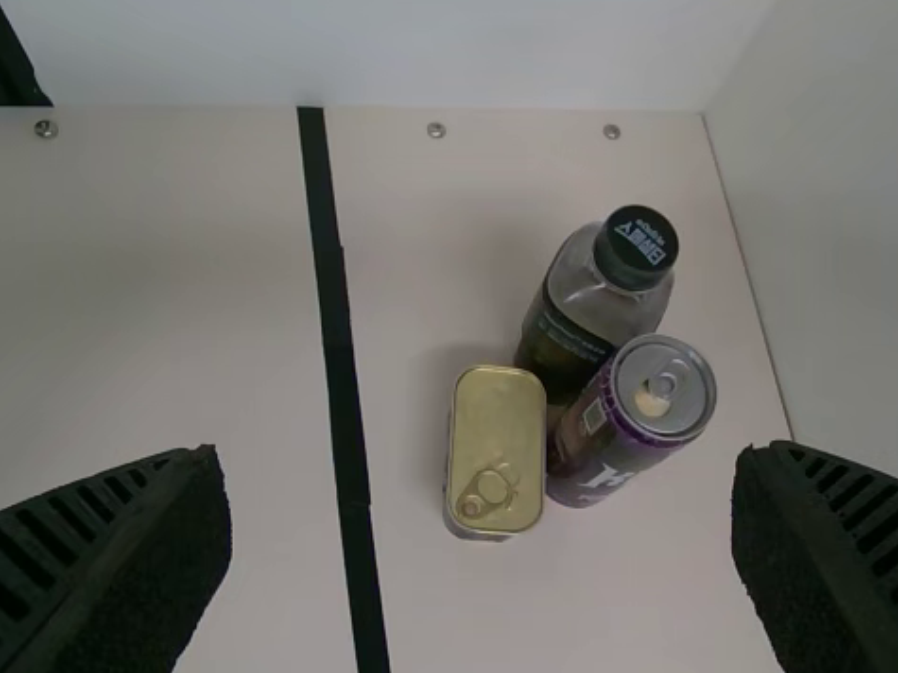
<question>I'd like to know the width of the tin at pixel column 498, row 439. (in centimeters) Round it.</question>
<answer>About 6 cm.</answer>
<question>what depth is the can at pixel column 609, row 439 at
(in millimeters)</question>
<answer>About 364 mm.</answer>
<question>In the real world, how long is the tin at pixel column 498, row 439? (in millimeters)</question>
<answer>About 102 mm.</answer>
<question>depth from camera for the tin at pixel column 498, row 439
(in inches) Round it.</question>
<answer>About 17 in.</answer>
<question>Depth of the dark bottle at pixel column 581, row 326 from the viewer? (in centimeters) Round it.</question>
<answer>About 39 cm.</answer>
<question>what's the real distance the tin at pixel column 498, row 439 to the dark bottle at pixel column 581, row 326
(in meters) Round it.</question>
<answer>About 0.09 m.</answer>
